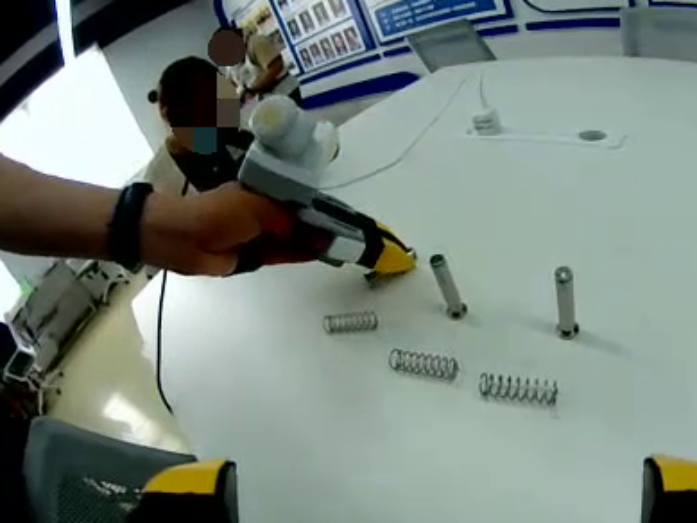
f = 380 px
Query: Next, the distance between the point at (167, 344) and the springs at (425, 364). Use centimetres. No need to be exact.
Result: 40 cm
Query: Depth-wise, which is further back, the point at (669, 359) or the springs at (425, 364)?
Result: the springs at (425, 364)
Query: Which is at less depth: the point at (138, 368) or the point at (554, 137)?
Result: the point at (554, 137)
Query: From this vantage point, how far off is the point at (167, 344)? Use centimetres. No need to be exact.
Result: 50 cm
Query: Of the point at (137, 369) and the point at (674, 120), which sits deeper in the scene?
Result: the point at (137, 369)
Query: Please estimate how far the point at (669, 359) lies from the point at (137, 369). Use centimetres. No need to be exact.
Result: 268 cm
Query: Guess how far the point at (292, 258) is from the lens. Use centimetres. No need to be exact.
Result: 33 cm
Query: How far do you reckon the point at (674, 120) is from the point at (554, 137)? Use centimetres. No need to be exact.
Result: 20 cm
